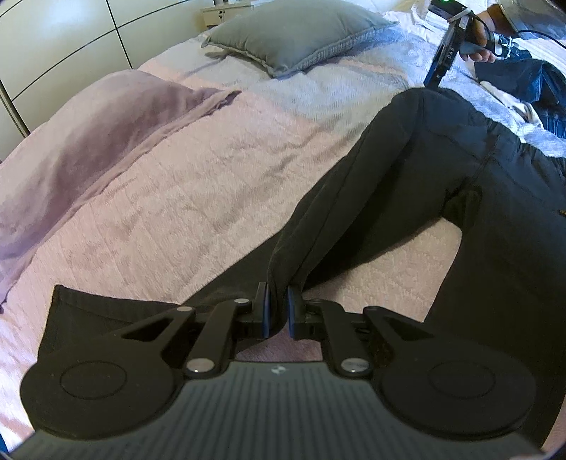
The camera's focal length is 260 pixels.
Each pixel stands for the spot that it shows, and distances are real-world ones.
Question: Tell me how far it is between the point at <90, 312> and the point at <421, 23>.
Answer: About 1021 millimetres

Question: Tell me how far it is between the point at <62, 285> and the point at <377, 40>.
Answer: About 895 millimetres

Question: Tell me how far it is between the point at <128, 103> and the point at <420, 291>.
Answer: About 521 millimetres

Question: Could you estimate how far the point at <421, 23> is from the camera?
Answer: About 537 millimetres

